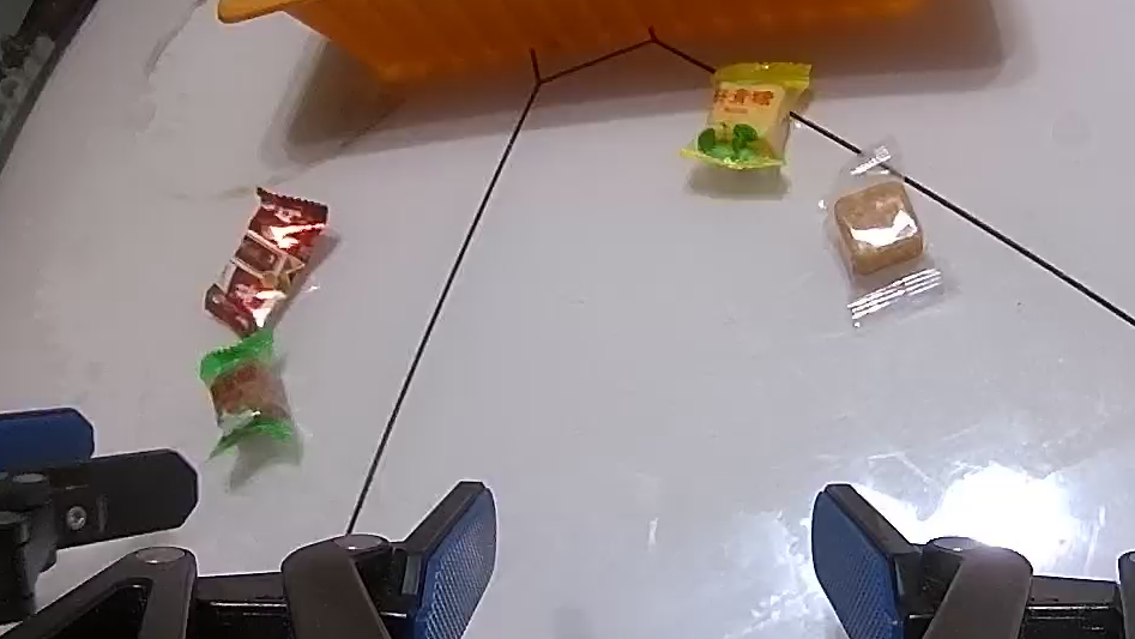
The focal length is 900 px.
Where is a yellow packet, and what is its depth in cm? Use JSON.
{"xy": [752, 98], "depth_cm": 27.5}
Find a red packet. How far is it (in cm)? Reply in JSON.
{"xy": [279, 240], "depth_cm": 29.7}
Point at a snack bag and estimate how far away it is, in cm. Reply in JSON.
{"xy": [246, 391], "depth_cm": 26.5}
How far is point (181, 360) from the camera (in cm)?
30.2
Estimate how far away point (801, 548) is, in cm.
21.3
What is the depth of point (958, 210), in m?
0.252
